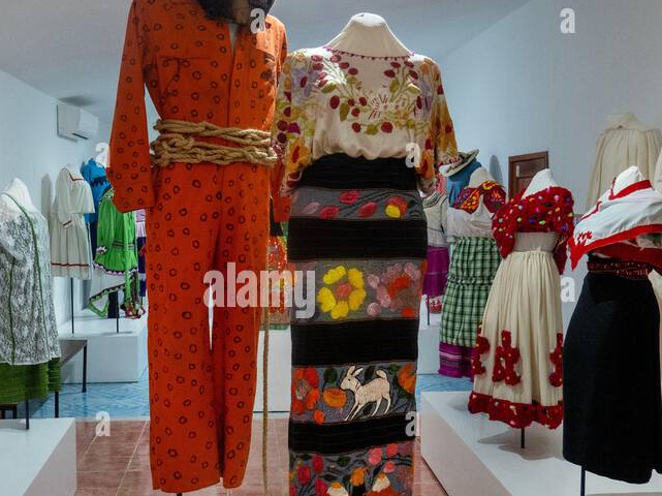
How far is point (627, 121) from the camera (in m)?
4.46
